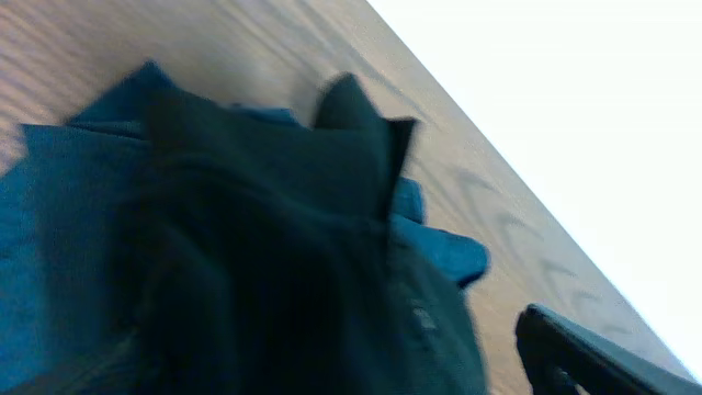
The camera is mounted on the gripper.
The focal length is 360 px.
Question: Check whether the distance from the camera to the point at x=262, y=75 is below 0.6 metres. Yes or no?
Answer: Yes

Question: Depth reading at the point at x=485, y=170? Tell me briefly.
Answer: Its depth is about 0.461 metres.

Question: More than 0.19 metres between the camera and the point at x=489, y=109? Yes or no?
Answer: Yes

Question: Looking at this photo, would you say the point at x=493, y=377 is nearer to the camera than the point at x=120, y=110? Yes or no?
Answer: No

